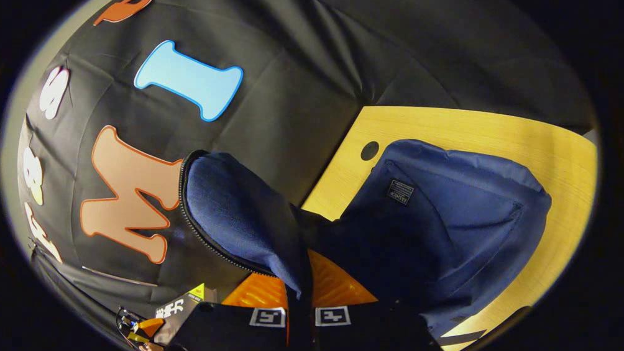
**depth of the schoolbag near (x=449, y=218)**
196 mm

**the depth at the surface at (x=447, y=269)?**
164 mm

**The surface at (x=289, y=181) or the surface at (x=470, y=178): which one is nearer the camera?**
the surface at (x=470, y=178)

